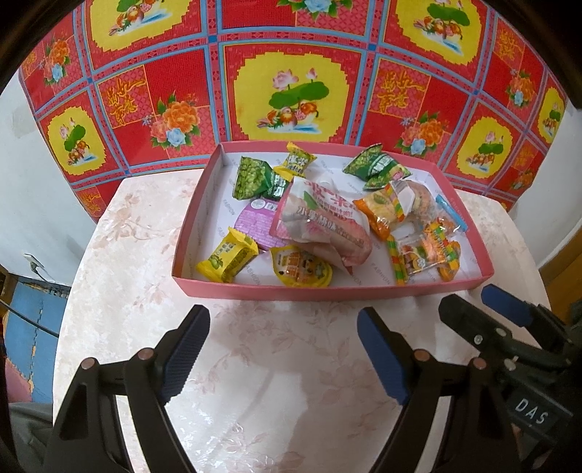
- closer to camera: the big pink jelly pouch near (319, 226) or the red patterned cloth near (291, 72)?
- the big pink jelly pouch
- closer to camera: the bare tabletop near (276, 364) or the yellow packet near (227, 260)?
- the bare tabletop
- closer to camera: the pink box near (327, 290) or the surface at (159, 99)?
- the pink box near (327, 290)
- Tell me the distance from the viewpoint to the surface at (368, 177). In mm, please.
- 226 millimetres
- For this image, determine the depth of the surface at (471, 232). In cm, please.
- 17.6 centimetres
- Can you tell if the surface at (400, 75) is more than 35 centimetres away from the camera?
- no
